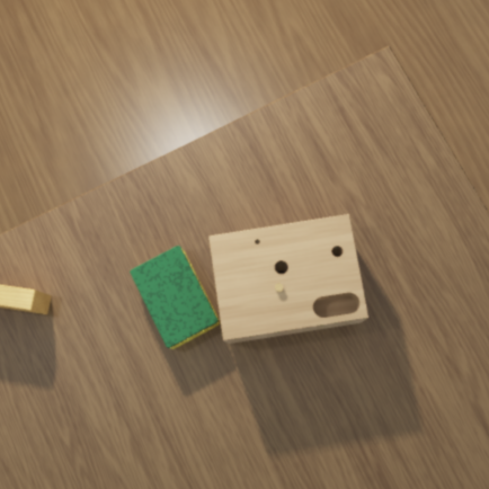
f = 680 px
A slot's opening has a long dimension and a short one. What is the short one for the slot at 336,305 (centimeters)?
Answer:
2.2
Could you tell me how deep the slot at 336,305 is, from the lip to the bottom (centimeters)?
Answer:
2.9
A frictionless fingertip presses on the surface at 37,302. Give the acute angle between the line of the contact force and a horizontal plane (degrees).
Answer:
1
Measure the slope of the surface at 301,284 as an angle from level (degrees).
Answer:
0
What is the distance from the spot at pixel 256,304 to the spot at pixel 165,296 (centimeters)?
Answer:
11.0
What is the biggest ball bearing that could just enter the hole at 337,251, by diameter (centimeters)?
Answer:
1.2
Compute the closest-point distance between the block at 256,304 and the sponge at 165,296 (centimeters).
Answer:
0.6
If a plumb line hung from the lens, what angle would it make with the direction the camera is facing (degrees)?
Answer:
11
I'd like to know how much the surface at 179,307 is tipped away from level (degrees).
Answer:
0
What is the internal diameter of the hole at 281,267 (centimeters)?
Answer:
1.5
